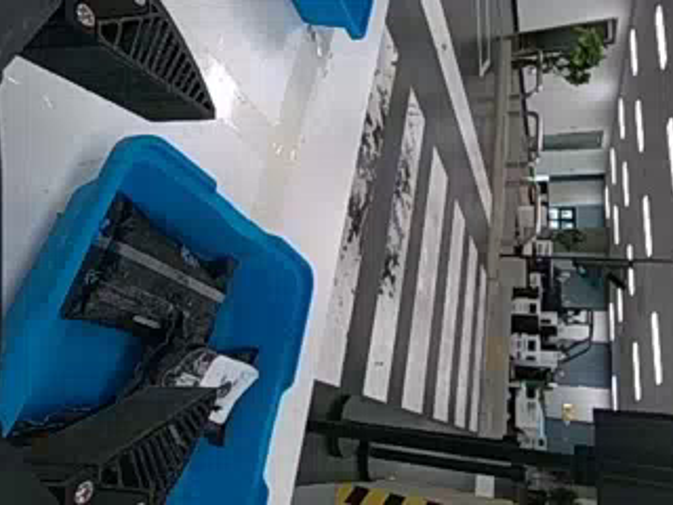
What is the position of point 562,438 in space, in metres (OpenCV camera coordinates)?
(5.437, 4.499, 10.457)

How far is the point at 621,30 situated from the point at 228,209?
1153.9 cm

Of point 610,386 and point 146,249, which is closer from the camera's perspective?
point 146,249

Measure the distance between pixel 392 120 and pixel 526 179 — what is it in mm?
5869

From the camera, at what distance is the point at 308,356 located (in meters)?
0.613

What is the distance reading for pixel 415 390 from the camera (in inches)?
138.45

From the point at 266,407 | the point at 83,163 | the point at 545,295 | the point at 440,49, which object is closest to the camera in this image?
the point at 83,163

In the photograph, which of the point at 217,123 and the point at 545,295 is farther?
the point at 545,295

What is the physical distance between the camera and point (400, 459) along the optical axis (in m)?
2.638

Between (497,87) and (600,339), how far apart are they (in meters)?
6.683

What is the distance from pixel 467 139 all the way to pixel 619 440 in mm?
4465

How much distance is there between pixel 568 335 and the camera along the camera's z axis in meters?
10.586

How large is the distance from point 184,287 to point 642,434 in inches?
59.93

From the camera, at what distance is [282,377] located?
430mm

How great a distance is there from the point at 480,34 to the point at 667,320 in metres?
5.175

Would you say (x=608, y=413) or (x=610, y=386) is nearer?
(x=608, y=413)

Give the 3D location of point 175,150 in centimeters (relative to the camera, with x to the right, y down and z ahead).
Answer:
(-10.4, -6.7, 31.0)

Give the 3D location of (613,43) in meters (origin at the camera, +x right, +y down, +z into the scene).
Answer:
(5.869, -4.460, 9.069)

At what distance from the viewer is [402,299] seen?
3.233m

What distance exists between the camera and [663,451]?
1.254m

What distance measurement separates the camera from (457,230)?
4.839 metres

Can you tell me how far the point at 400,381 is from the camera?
3210 millimetres

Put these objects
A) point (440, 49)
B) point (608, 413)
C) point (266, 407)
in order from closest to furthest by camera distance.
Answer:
point (266, 407) < point (608, 413) < point (440, 49)
